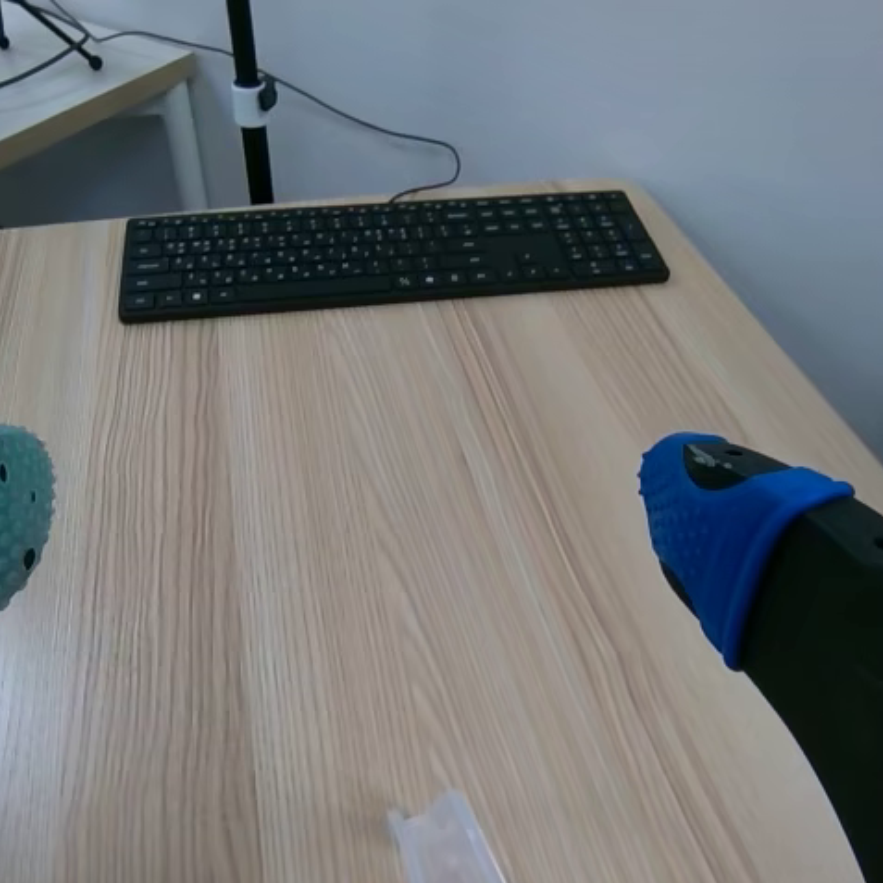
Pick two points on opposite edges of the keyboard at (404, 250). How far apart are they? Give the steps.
True size: about 41.4 cm
Opposite edges: (123, 271), (647, 232)
Apparent size = sqrt((647 - 123)^2 + (271 - 232)^2) = 525 px
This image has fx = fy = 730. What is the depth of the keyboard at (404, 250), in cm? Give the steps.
Distance = focal length * true size / apparent size = 730 * 41.4 / 525 = 57.6 cm
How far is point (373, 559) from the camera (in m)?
0.391
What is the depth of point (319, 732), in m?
0.328
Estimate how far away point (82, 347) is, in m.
0.496
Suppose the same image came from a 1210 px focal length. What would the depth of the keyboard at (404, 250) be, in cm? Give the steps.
Distance = focal length * true size / apparent size = 1210 * 41.4 / 525 = 95.4 cm
